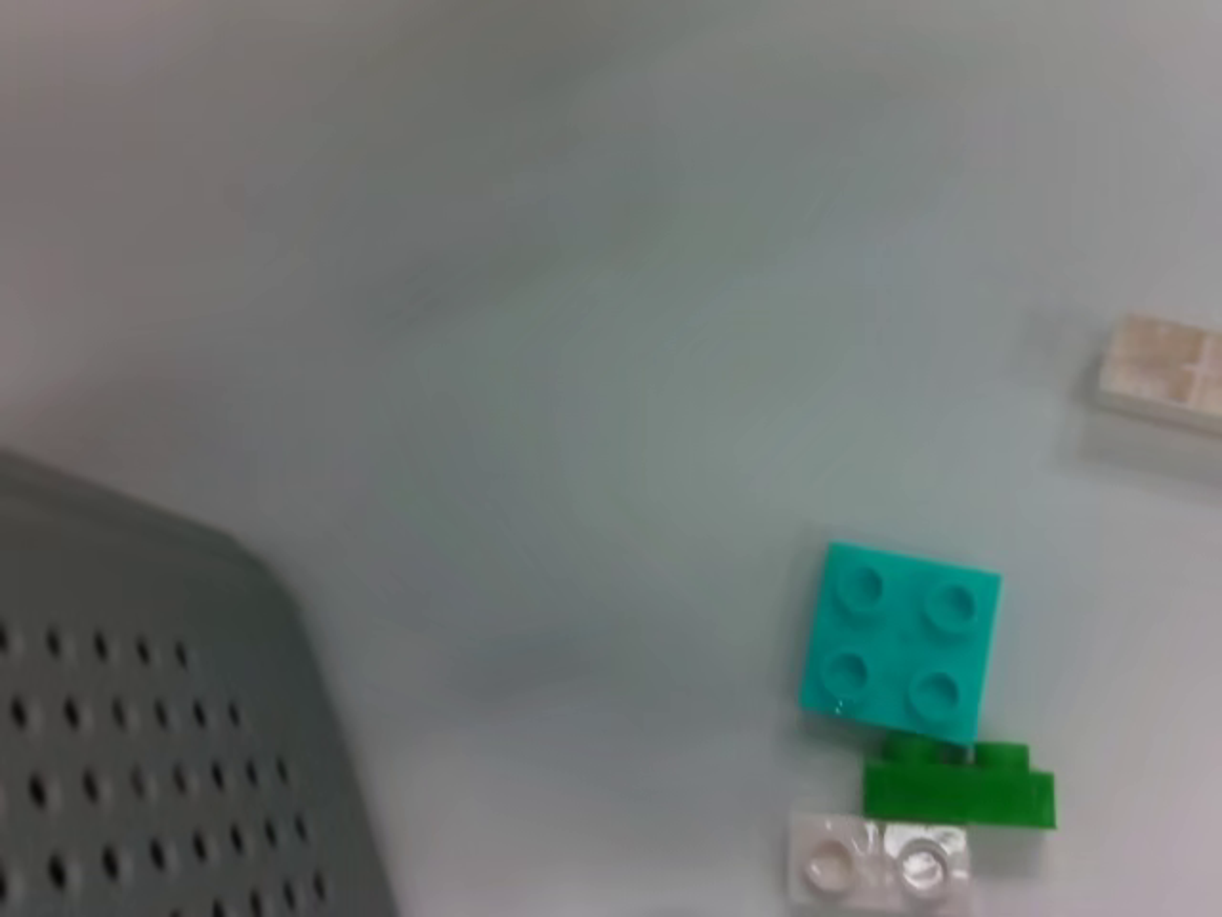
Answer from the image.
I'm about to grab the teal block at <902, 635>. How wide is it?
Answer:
Roughly 0.030 metres
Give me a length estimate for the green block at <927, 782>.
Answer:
Roughly 0.030 metres
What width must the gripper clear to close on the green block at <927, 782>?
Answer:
Roughly 0.013 metres
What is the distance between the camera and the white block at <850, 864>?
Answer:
Roughly 0.202 metres
